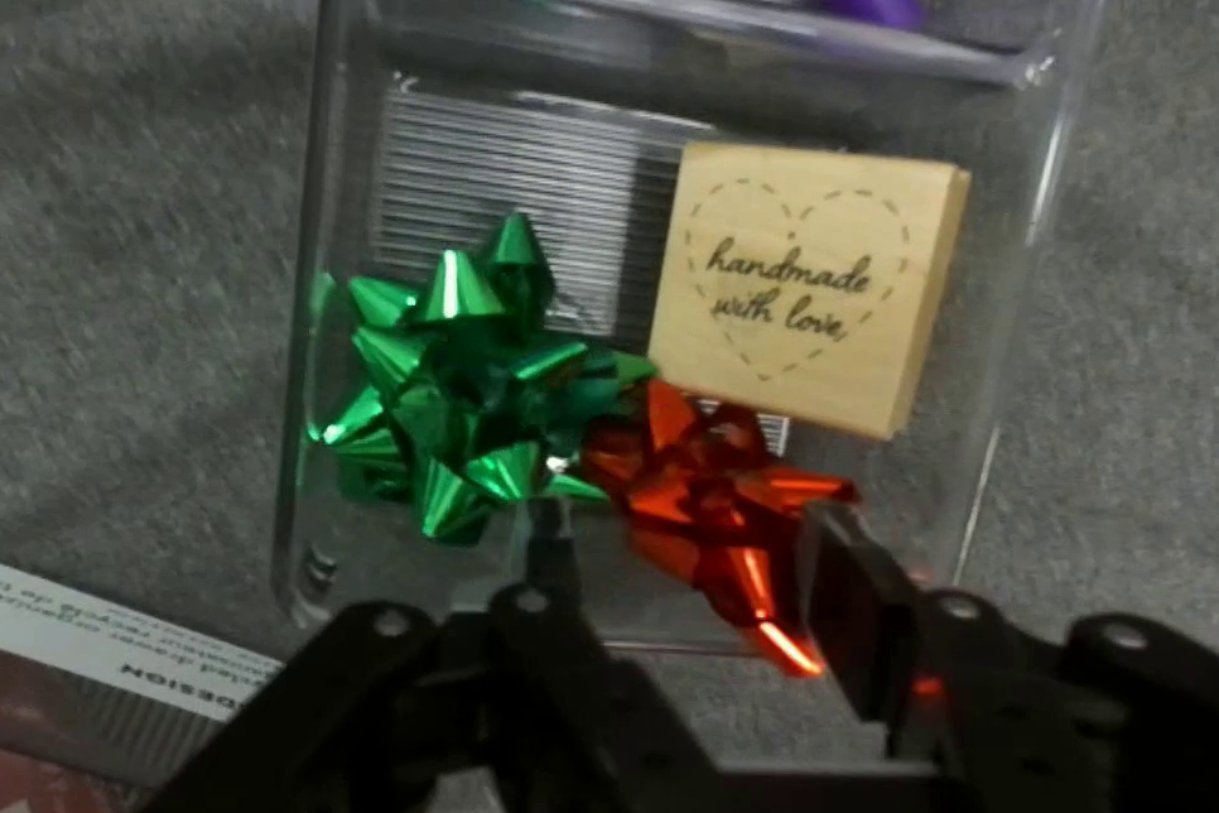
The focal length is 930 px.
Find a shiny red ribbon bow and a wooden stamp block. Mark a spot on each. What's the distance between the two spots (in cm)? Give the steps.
Shiny red ribbon bow: pixel (707, 487), depth ~ 17.6 cm
Wooden stamp block: pixel (805, 284), depth ~ 17.8 cm
Offset across the image ~ 4.4 cm
Depth offset = 17.8 - 17.6 = 0.2 cm
Distance = sqrt(offset across the image**2 + depth offset**2) = sqrt(4.4**2 + 0.2**2) = 4.4 cm
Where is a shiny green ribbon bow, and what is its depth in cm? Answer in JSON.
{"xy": [466, 390], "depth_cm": 17.8}
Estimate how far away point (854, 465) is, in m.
0.234
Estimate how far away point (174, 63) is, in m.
0.188
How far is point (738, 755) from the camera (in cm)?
24.8
